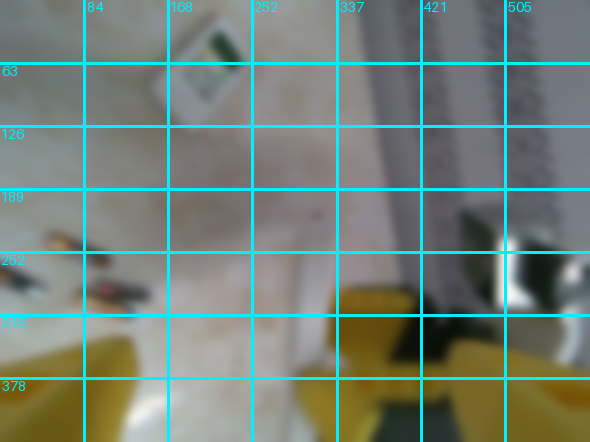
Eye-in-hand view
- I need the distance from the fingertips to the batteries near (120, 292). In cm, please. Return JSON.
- {"result_cm": 22.0}
